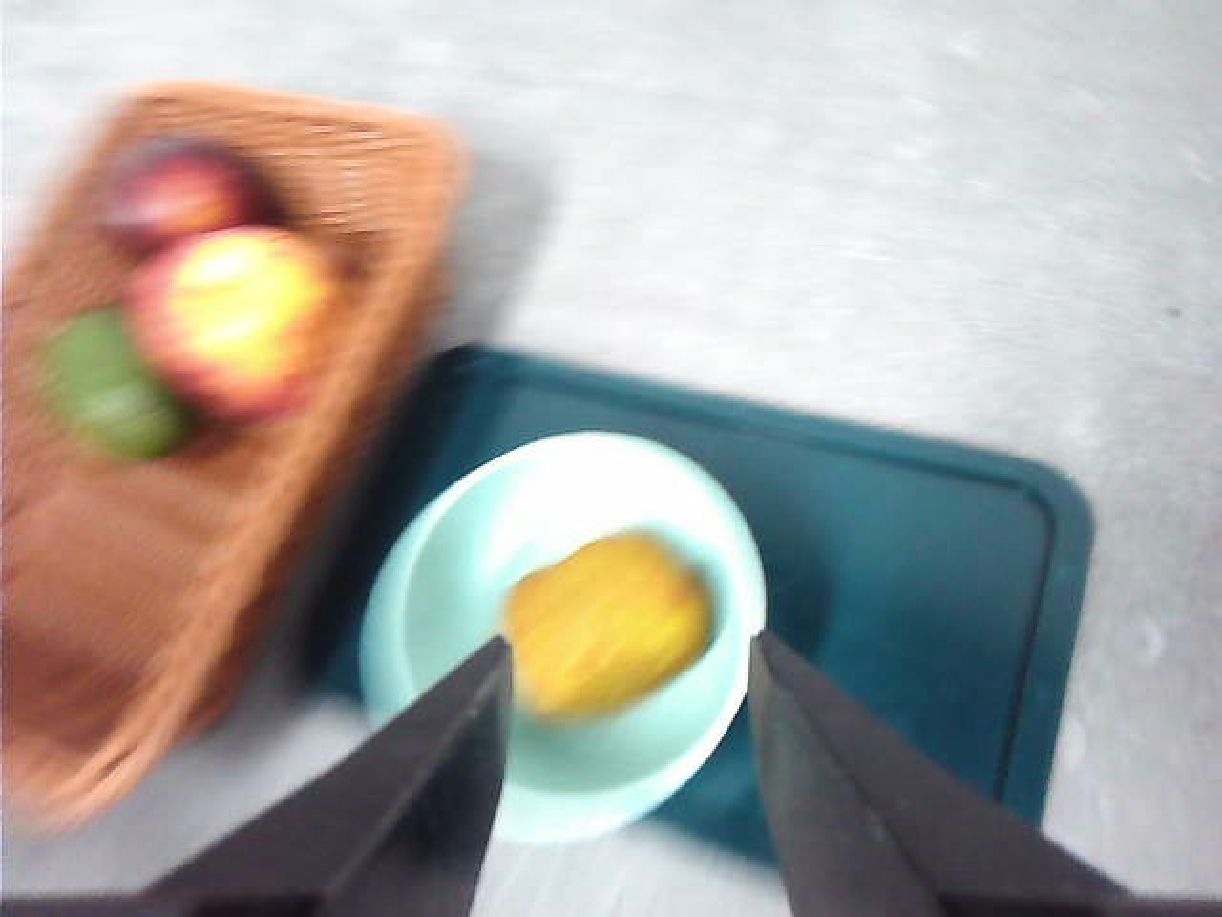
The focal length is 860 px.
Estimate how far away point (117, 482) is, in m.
0.38
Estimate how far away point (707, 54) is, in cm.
41.4
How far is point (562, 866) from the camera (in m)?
0.29
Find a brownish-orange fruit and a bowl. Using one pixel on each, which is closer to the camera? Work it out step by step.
Brownish-orange fruit: pixel (608, 619), depth ≈ 26.7 cm
Bowl: pixel (564, 488), depth ≈ 29.8 cm
Comparison: 26.7 < 29.8
Closer to the camera: brownish-orange fruit
